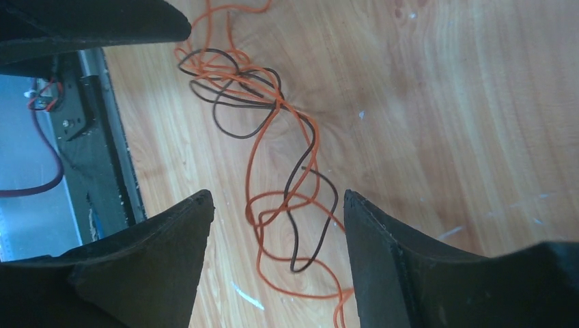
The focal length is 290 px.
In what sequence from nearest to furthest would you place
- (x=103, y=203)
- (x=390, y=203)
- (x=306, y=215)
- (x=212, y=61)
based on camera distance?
(x=390, y=203), (x=306, y=215), (x=212, y=61), (x=103, y=203)

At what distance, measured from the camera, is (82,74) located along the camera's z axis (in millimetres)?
322

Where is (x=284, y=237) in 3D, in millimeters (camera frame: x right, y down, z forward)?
(-1, 50, 197)

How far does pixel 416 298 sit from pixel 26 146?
585 millimetres

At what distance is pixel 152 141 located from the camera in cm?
26.9

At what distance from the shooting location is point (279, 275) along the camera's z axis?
0.20 m

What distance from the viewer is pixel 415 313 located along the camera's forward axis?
6.4 cm

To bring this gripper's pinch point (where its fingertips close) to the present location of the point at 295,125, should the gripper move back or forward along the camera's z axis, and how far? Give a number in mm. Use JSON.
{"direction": "forward", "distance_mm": 31}

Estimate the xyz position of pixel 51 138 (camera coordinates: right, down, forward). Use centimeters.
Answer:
(-30.7, -3.1, 37.9)

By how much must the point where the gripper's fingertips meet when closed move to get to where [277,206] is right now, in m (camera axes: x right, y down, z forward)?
(0.000, 0.012, 0.047)

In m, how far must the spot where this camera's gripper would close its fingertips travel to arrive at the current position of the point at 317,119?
0.05

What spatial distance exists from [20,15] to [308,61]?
0.420 ft

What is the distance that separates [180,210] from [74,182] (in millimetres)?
339

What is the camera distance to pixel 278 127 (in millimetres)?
188

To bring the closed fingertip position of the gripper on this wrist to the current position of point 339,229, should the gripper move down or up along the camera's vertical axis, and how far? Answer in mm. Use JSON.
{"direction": "down", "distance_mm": 21}

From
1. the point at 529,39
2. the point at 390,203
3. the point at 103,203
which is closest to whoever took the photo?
the point at 529,39

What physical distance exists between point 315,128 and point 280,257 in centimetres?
9.2

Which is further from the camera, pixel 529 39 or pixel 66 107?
pixel 66 107

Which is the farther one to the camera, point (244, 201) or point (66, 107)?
point (66, 107)

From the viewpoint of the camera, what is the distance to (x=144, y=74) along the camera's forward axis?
26.3 cm

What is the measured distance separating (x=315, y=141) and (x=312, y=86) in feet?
0.10

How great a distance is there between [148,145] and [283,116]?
156mm

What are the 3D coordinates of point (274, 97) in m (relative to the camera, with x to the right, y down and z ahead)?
(-0.007, -0.041, 0.186)

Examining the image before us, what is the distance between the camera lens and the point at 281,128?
187 millimetres

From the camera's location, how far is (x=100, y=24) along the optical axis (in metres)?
0.13

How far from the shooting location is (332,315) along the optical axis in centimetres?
18.3
